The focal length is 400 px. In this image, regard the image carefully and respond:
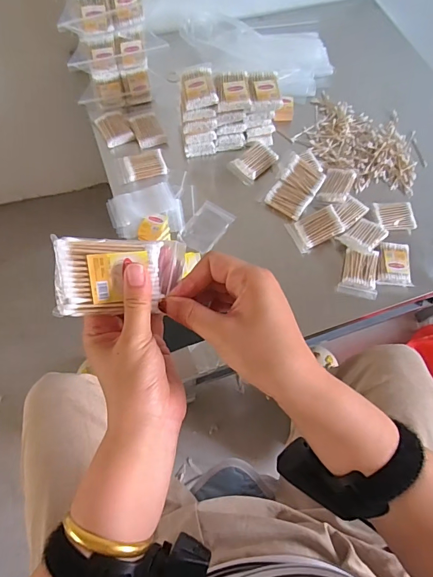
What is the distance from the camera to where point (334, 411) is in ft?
0.832

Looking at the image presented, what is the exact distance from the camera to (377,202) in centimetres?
72.6

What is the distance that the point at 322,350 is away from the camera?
1.023m

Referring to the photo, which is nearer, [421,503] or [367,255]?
[421,503]

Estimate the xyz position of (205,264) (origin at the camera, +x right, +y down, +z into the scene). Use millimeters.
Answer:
(-8, -19, 300)

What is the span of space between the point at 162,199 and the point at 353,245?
0.344 metres

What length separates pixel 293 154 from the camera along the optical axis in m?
0.725

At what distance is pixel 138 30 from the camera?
0.695 metres

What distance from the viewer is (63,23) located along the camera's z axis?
63.6cm

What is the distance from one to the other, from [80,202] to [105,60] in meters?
0.562

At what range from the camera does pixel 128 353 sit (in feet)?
0.910

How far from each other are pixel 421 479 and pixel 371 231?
49.8 centimetres

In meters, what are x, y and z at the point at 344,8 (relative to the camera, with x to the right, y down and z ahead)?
(0.300, -0.656, 0.927)

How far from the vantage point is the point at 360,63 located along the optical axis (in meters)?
0.951

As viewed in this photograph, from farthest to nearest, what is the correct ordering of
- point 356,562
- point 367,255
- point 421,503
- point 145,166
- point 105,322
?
point 145,166
point 367,255
point 356,562
point 105,322
point 421,503

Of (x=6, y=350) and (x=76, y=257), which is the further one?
(x=6, y=350)

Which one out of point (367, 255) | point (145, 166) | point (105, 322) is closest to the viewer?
point (105, 322)

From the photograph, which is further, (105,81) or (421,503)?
(105,81)

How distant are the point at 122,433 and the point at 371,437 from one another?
6.46 inches

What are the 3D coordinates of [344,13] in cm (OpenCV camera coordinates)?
(30.0, -64.6, 92.9)

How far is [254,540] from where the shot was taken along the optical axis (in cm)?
40.0

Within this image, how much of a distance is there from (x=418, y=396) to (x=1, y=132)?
1174 mm

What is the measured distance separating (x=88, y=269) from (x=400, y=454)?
0.246 metres
